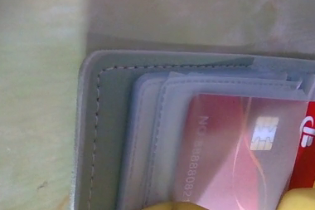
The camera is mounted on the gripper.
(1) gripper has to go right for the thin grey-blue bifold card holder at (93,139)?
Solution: no
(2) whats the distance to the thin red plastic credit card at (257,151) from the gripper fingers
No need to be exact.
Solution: My estimate: 30 millimeters.
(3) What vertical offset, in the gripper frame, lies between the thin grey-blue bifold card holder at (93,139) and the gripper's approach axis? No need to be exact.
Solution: Go 27 millimeters up.
